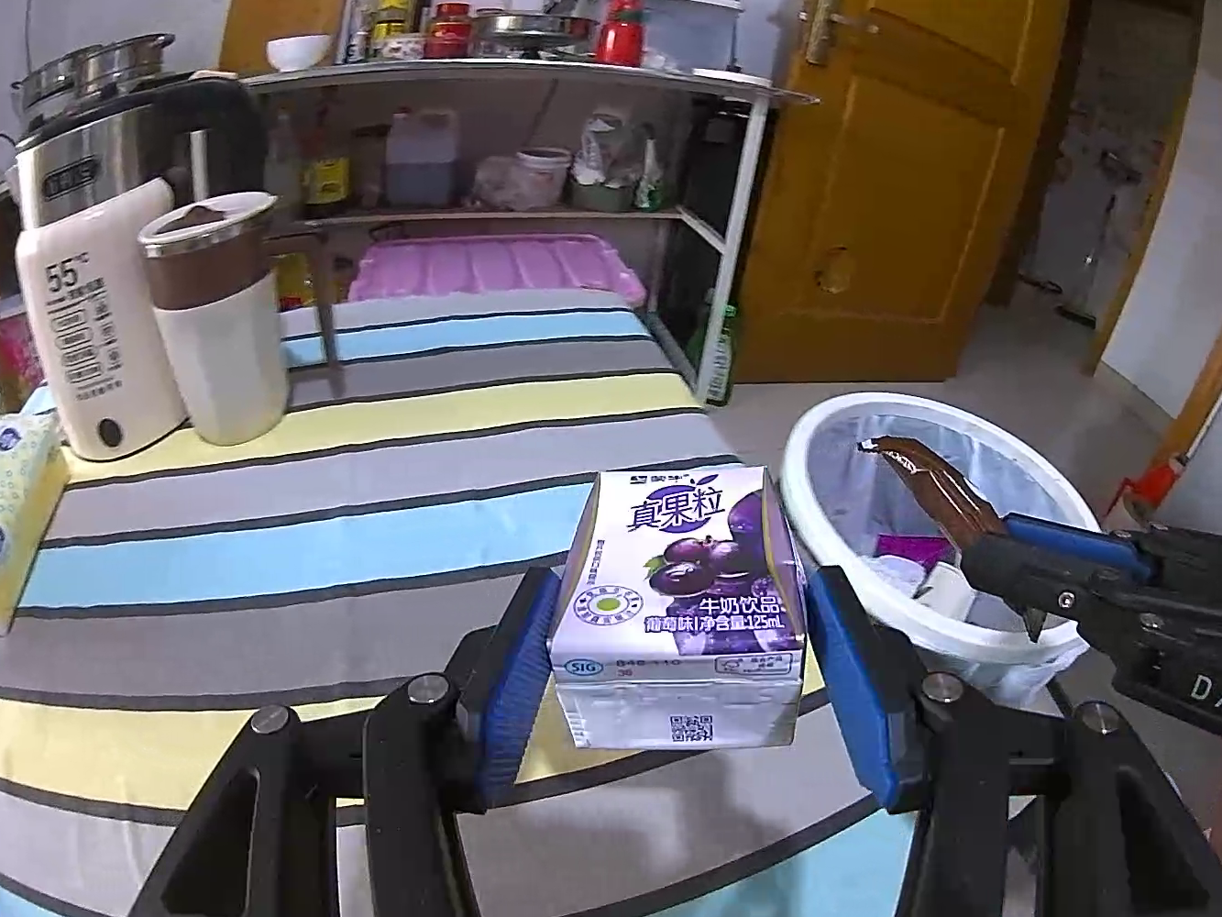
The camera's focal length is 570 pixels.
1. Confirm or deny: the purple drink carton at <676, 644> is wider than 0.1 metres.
no
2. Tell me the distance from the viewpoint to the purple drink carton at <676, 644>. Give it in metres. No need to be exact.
The depth is 0.10 metres.
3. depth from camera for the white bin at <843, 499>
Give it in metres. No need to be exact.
0.44 metres from the camera.
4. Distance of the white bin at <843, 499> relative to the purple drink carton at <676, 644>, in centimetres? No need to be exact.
approx 36 centimetres
